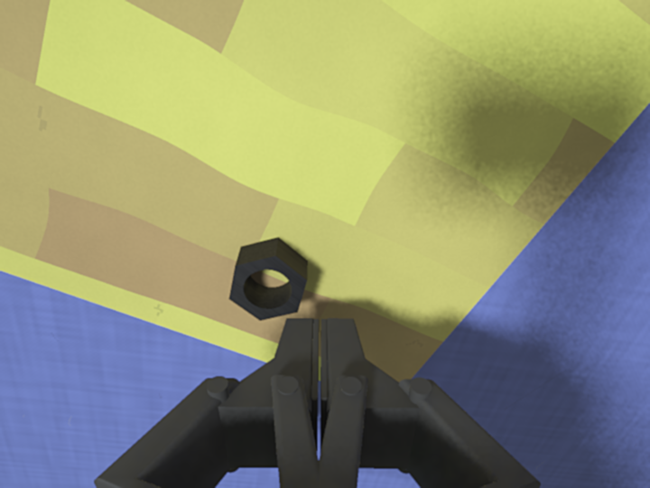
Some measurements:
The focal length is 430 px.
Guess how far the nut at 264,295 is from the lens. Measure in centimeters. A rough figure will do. 12 centimeters
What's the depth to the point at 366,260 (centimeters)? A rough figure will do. 12 centimeters
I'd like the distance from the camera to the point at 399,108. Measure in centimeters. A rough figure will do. 10 centimeters
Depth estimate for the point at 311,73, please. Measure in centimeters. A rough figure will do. 10 centimeters
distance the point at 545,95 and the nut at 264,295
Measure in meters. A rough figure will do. 0.09 meters
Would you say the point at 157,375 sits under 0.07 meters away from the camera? No
